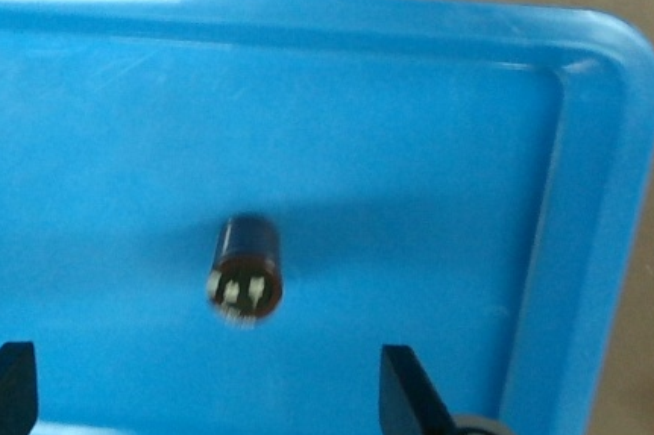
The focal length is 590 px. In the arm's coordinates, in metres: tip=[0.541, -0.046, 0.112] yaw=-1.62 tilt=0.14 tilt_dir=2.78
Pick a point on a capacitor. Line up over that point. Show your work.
Capacitor: pixel (246, 270)
Going straight down, the gripper lands at: (224, 280)
Error right in the picture ~ 0.008 m
Error up in the picture ~ 0.004 m
Picture right, in the arm's axes = (cos(yaw), sin(yaw)) = (cos(-1.62), sin(-1.62)) = (-0.049, -0.999)
Picture up, in the arm's axes = (-sin(yaw), cos(yaw)) = (0.999, -0.049)
Move = error right * picture right + error up * picture up = 0.008 * (-0.049, -0.999) + 0.004 * (0.999, -0.049) = (0.004, -0.008) m
Goal = tip + move = (0.541, -0.046) + (0.004, -0.008) = (0.545, -0.054) m
Length of the move = sqrt(0.004**2 + (-0.008)**2) = 0.009 m
Already lined up (within 0.02 m)? 0.009 < 0.02, so yes
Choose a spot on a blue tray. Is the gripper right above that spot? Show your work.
Blue tray: pixel (208, 11)
Going straight down, the gripper lands at: (224, 280)
Error right in the picture ~ -0.006 m
Error up in the picture ~ 0.102 m
Picture right, in the arm's axes = (cos(yaw), sin(yaw)) = (cos(-1.62), sin(-1.62)) = (-0.049, -0.999)
Picture up, in the arm's axes = (-sin(yaw), cos(yaw)) = (0.999, -0.049)
Move = error right * picture right + error up * picture up = -0.006 * (-0.049, -0.999) + 0.102 * (0.999, -0.049) = (0.102, 0.001) m
Goal = tip + move = (0.541, -0.046) + (0.102, 0.001) = (0.643, -0.045) m
Length of the move = sqrt(0.102**2 + 0.001**2) = 0.102 m
Lined up (within 0.02 m)? 0.102 >= 0.02, so no
